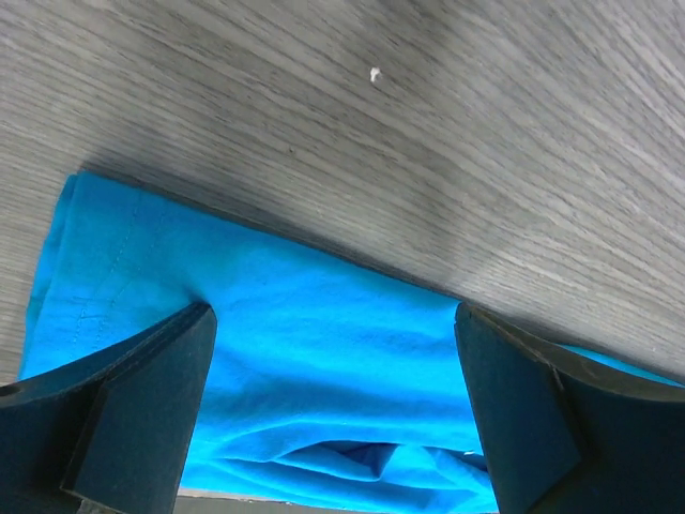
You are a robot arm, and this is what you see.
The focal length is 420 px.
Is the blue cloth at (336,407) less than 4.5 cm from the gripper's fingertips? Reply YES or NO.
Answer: NO
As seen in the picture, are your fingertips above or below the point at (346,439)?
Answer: above
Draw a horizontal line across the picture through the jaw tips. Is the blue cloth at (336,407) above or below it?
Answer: below
